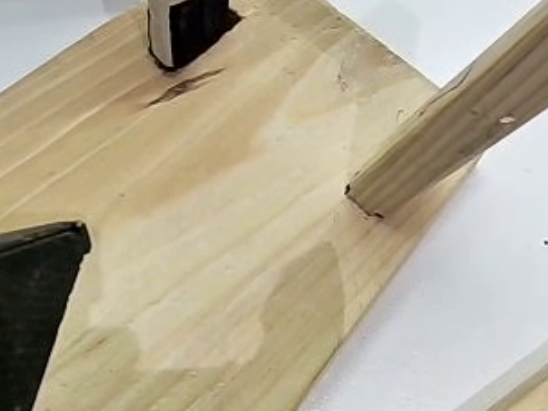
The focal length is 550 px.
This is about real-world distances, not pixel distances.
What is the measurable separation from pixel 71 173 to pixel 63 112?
24mm

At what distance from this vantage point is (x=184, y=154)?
0.197 meters

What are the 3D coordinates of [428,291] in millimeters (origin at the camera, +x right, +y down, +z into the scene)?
(61, 34, 210)

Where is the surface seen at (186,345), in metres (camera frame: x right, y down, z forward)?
(-0.026, 0.043, 0.171)

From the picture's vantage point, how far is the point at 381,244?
19.3cm

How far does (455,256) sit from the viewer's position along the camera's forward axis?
218 mm

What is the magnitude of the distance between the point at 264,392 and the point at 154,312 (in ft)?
0.137

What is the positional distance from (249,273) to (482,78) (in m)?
0.094

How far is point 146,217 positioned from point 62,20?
10.3 centimetres

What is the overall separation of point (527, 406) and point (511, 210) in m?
0.086

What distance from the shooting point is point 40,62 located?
0.226 meters

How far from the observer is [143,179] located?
0.628 ft

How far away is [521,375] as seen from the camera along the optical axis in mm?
200

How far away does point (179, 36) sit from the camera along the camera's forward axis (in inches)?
8.02

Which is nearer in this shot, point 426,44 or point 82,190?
point 82,190

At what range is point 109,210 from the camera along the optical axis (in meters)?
0.186

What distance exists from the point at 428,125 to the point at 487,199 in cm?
8.3

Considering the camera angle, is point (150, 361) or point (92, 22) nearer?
point (150, 361)

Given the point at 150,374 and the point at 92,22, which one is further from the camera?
the point at 92,22

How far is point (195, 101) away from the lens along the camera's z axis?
0.677 ft

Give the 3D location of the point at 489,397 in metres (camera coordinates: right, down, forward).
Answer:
(0.080, 0.071, 0.196)
